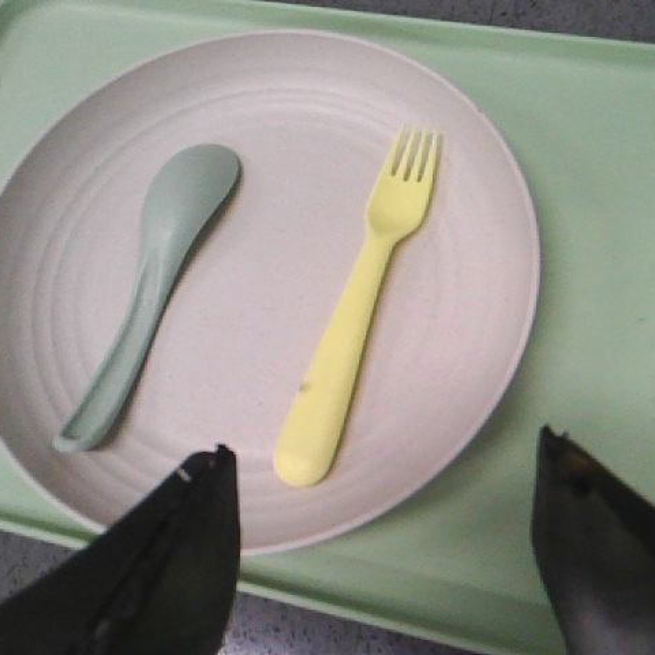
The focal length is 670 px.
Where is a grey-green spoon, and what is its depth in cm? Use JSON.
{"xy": [193, 184], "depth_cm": 28.9}
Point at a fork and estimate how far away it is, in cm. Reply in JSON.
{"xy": [399, 201], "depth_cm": 29.0}
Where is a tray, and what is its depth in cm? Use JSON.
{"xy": [621, 130], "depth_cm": 30.7}
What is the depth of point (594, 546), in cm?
8.8
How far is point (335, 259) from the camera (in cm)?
28.8
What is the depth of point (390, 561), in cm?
24.1
